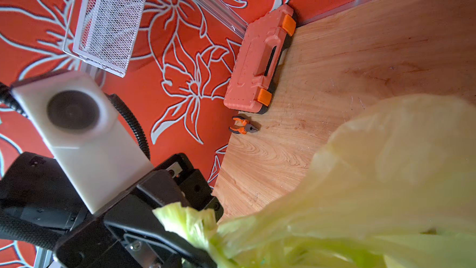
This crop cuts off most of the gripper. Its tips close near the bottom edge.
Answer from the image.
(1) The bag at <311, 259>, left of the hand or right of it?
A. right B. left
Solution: A. right
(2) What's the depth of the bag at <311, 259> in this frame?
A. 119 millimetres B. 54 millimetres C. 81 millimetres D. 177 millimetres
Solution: C. 81 millimetres
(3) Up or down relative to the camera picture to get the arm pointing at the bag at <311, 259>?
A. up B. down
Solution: A. up
